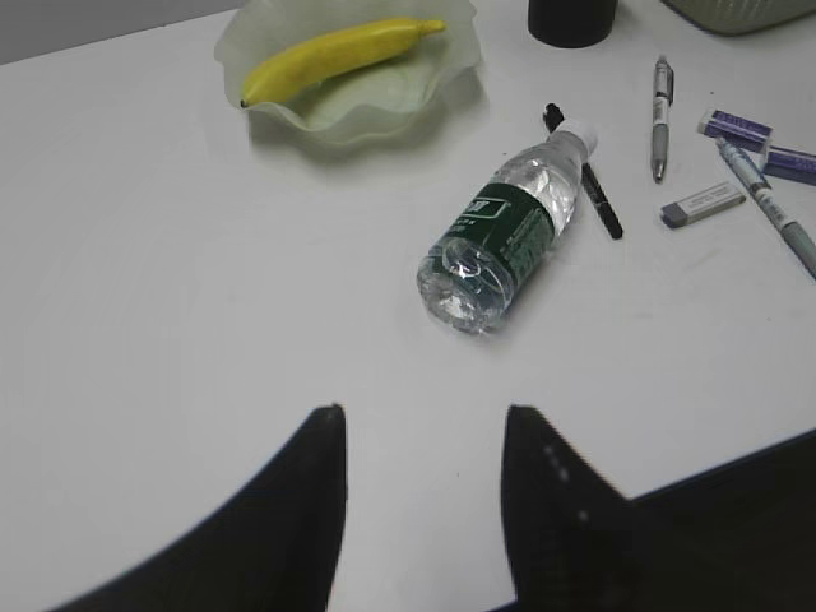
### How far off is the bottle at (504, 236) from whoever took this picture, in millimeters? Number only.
362

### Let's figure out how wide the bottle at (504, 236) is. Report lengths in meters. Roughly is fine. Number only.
0.06

